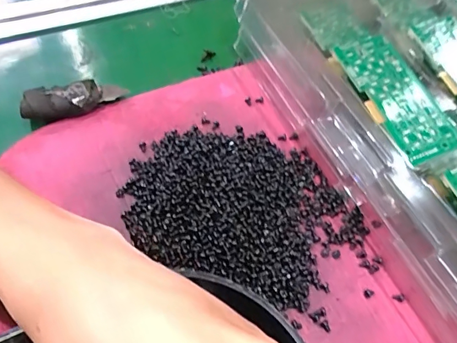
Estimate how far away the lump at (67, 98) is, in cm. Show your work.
Endpoints: (19, 109), (129, 90)
True size ≈ 7.9 cm
Apparent size = √((129 − 19)² + (109 − 90)²) = 112 px
Focal length ≈ 430 px
Distance = focal length × true size / apparent size = 430 × 7.9 / 112 = 30.3 cm
